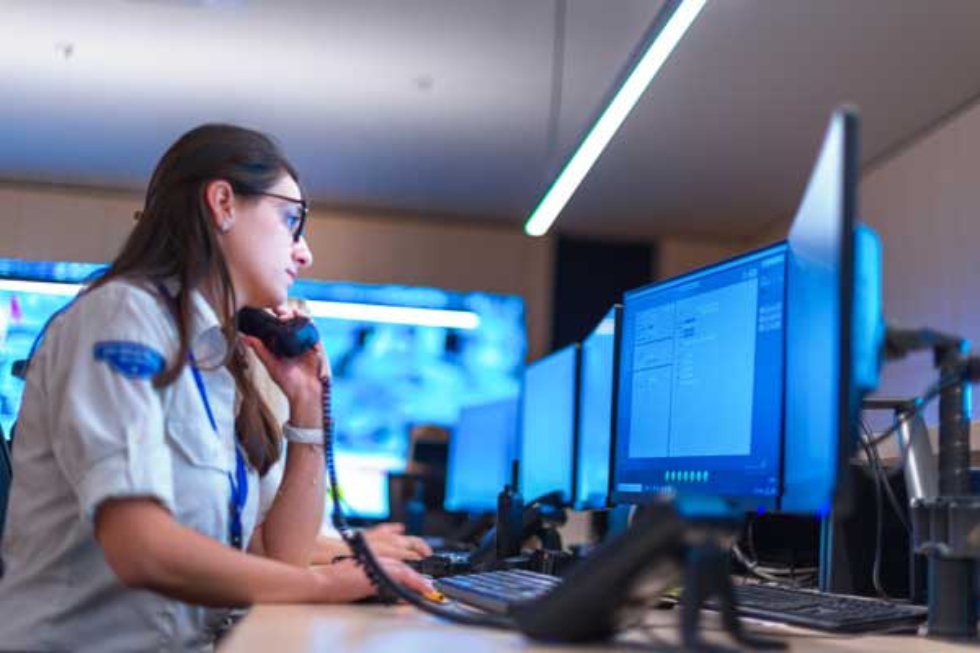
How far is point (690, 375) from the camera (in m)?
1.687
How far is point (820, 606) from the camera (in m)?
1.396
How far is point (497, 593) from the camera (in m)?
1.453
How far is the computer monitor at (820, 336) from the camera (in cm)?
109.3
